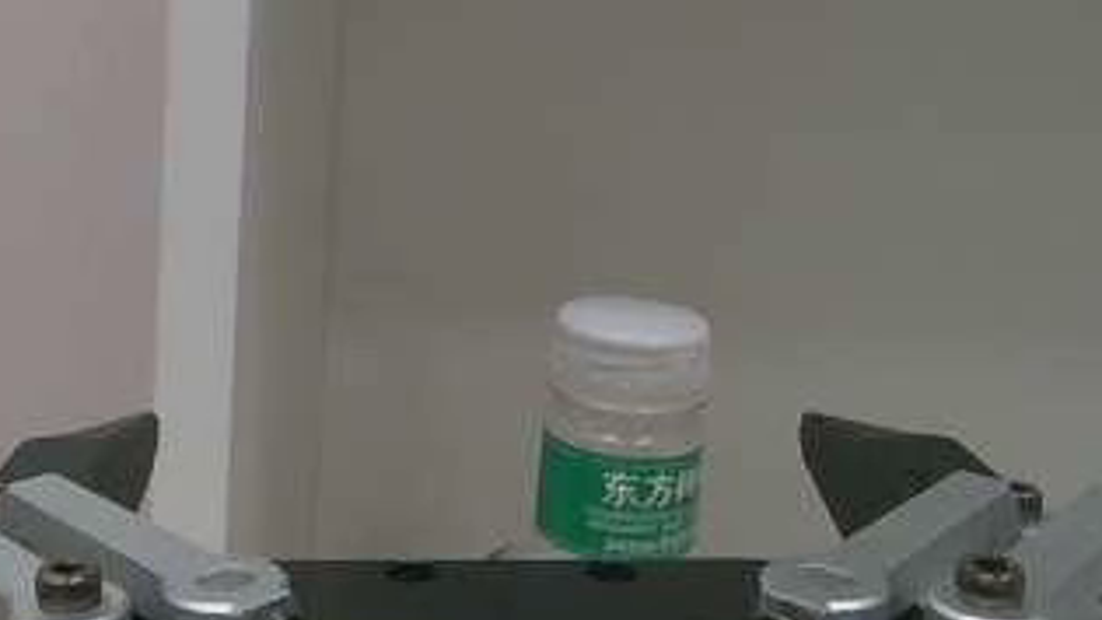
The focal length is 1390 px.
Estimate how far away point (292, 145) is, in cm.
40.4
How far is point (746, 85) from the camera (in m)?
0.538
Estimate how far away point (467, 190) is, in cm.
54.7
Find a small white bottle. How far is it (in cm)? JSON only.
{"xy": [631, 432], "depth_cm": 32.8}
